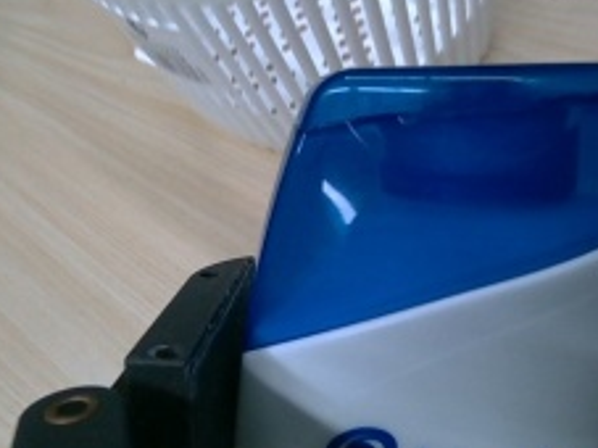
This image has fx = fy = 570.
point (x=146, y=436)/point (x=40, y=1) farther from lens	point (x=40, y=1)
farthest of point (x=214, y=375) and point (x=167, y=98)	point (x=167, y=98)
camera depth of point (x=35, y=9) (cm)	35
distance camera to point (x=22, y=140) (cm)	30
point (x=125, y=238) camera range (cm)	25
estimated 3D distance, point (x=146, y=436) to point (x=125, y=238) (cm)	19
